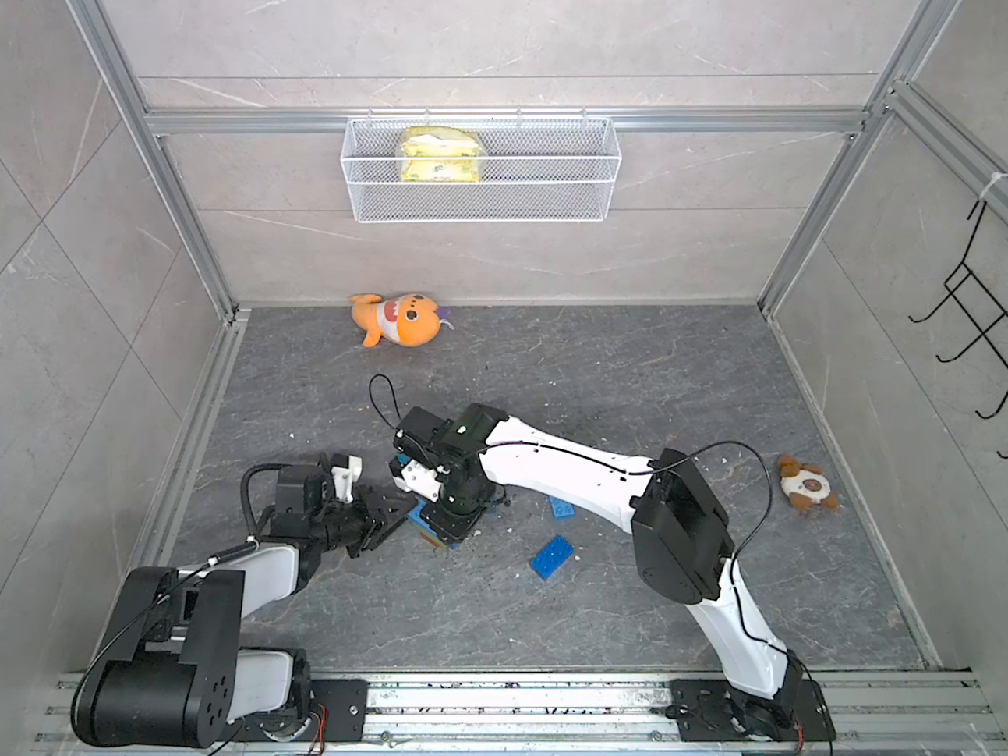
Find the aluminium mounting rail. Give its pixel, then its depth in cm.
(440, 702), 77.4 cm
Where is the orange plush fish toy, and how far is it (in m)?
(412, 321), 1.085 m
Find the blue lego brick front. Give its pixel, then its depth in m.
(553, 555), 0.868 m
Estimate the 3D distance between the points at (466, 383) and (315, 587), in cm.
44.4
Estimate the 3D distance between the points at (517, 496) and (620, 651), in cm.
26.9
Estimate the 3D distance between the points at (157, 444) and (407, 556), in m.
0.543
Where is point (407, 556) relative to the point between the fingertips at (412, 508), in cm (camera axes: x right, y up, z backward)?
-0.8, -7.8, -0.7
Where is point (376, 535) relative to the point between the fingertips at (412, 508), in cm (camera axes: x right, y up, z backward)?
-4.2, -1.8, 7.6
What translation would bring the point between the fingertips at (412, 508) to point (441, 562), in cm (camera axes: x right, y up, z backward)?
4.6, -8.4, 0.2
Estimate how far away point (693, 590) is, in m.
0.527
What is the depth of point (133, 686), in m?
0.426
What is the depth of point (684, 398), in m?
1.082
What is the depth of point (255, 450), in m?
1.017
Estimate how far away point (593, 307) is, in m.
1.234
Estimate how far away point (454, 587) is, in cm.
85.8
